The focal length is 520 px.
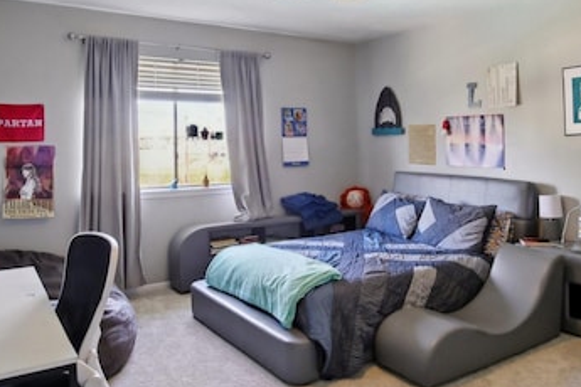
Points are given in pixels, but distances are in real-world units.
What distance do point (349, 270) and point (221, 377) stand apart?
97 centimetres

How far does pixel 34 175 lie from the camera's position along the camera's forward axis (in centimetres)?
411

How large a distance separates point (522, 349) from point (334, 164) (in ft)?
9.45

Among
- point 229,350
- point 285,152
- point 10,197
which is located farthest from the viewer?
point 285,152

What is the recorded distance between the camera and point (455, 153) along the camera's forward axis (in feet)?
15.4

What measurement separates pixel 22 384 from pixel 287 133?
3718 mm

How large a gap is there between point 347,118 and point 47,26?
10.3 feet

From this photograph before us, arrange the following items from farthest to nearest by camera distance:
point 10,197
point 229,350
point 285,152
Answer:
point 285,152
point 10,197
point 229,350

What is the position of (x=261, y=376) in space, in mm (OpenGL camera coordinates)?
(-157, -1010, -3060)

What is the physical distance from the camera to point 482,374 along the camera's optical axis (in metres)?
3.01

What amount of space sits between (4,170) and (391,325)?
3.07 m

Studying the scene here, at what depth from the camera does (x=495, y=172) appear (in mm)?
4381

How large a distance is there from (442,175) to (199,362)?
270 cm

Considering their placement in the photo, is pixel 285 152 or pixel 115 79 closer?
pixel 115 79

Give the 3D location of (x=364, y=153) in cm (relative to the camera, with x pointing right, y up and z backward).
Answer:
(83, 46, -577)

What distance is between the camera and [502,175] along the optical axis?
4.33m

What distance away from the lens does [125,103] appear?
4.35 m

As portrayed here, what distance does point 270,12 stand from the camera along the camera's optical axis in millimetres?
4305

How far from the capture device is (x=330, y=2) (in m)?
3.96

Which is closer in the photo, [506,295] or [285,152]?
[506,295]

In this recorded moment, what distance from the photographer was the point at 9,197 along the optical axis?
405cm

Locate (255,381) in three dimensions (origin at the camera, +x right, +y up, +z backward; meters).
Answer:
(-0.19, -1.02, -3.00)

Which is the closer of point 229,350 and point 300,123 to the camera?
point 229,350
